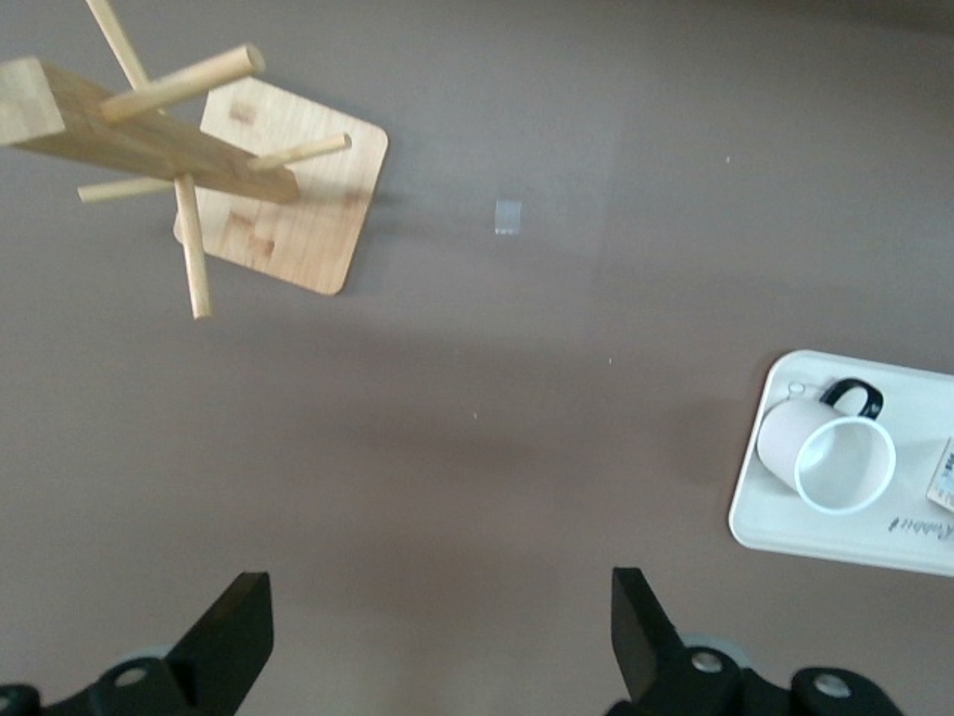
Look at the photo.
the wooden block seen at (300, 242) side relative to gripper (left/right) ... Left
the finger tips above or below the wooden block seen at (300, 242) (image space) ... Below
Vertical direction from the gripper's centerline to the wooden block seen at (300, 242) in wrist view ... Up
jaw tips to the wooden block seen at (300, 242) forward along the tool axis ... 39 centimetres
